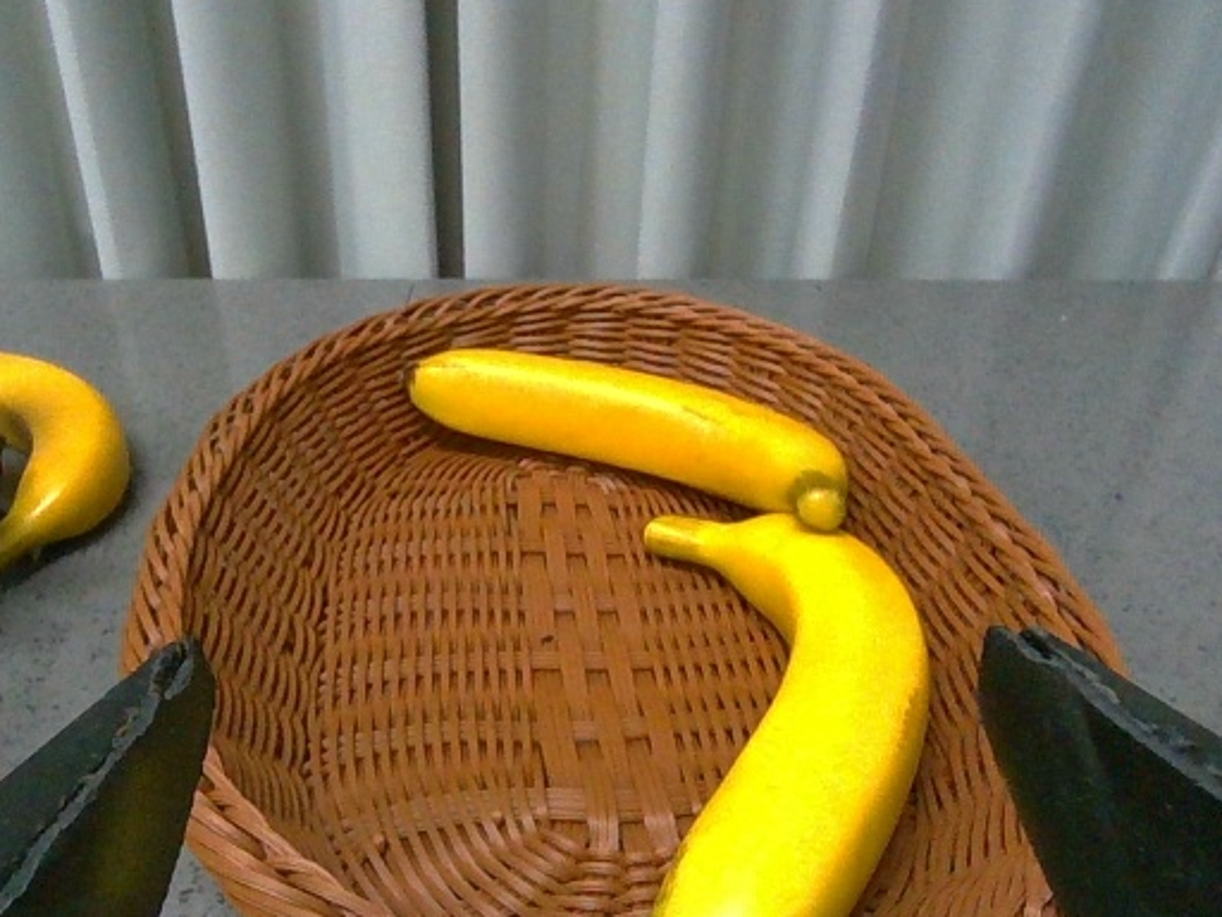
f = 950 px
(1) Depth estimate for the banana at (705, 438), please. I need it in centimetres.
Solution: around 35.8 cm
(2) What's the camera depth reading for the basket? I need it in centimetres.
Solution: around 28.8 cm
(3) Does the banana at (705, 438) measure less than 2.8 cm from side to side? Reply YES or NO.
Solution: NO
